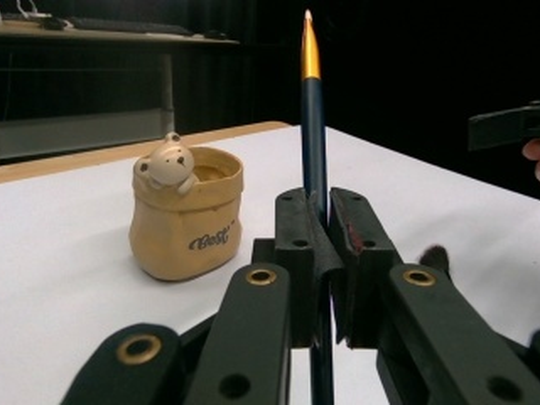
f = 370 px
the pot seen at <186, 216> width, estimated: 7.3cm
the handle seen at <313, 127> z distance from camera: 10.3cm
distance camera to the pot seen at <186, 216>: 24.4cm
